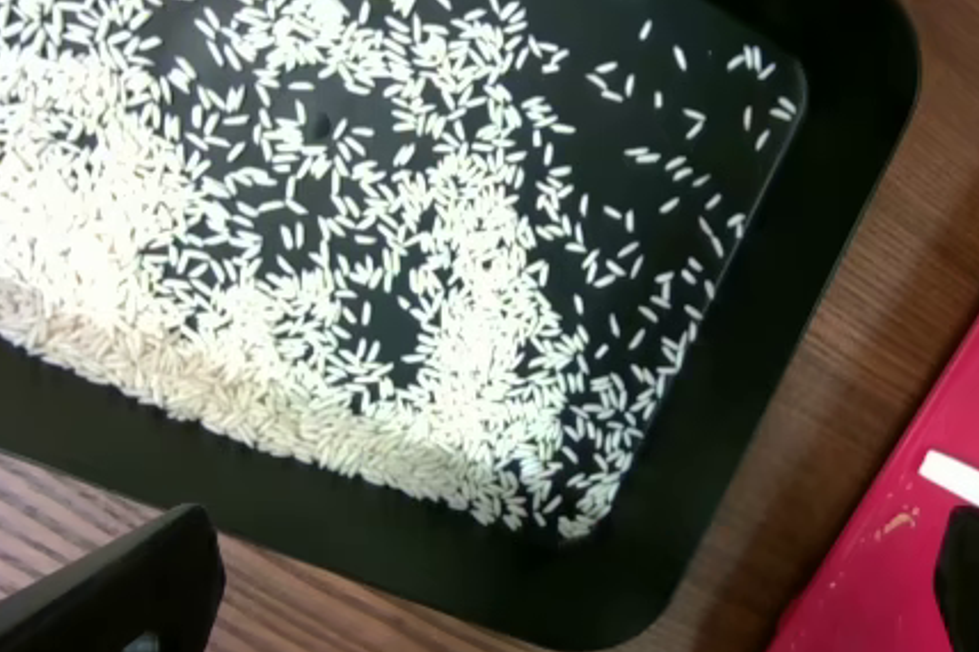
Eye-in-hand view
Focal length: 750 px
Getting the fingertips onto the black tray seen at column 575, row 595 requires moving 0.2 centimetres left, 9.7 centimetres down and 7.6 centimetres forward.
